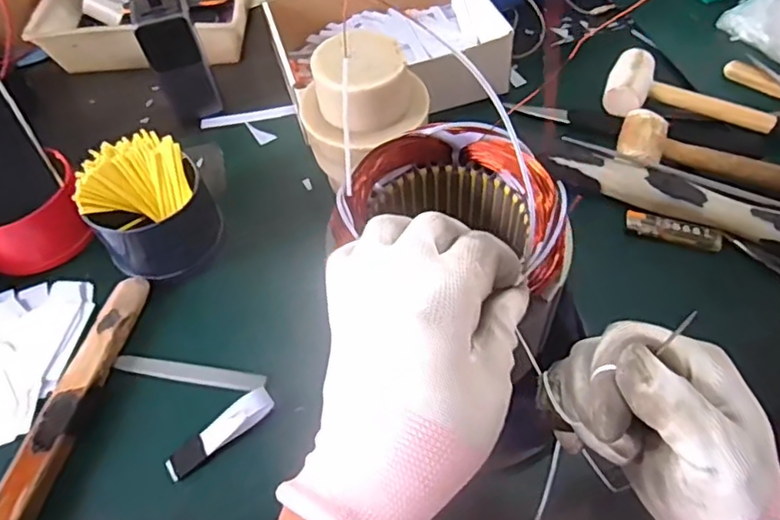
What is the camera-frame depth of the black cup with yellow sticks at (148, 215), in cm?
52.9
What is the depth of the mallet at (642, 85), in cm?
62.3
